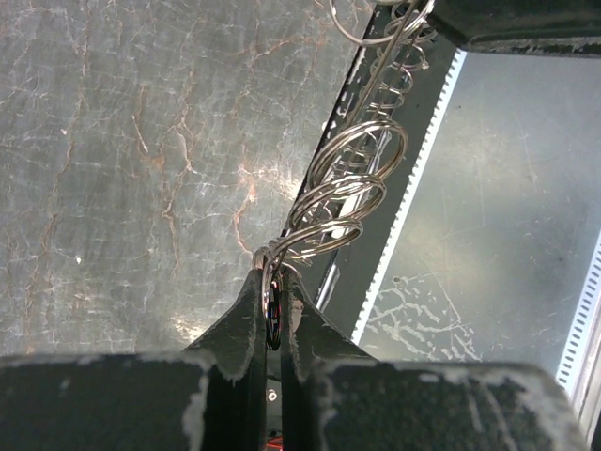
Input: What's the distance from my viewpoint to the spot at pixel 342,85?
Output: 16.9 inches.
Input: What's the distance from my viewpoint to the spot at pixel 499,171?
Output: 20.8 inches.
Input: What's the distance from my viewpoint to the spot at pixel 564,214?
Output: 23.0 inches.
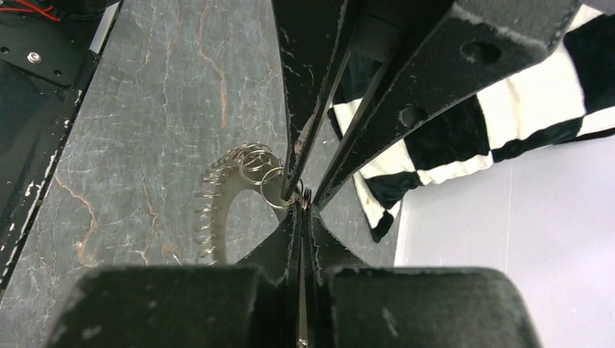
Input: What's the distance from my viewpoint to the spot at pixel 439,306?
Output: 1.2 inches.
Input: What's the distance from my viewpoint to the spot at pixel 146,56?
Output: 15.1 inches.
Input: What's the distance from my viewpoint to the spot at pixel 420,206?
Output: 31.9 inches.
